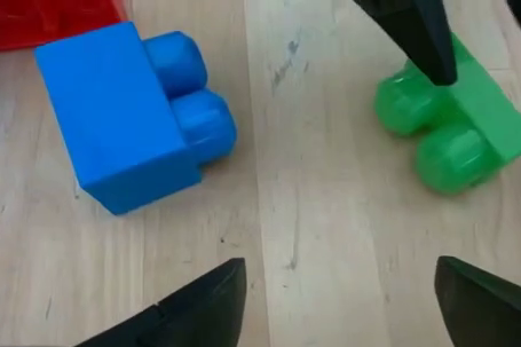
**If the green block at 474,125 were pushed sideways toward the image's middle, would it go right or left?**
left

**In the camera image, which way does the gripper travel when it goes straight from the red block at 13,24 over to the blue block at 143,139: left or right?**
right

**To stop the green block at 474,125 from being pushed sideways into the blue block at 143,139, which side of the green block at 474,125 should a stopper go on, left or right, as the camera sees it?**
left

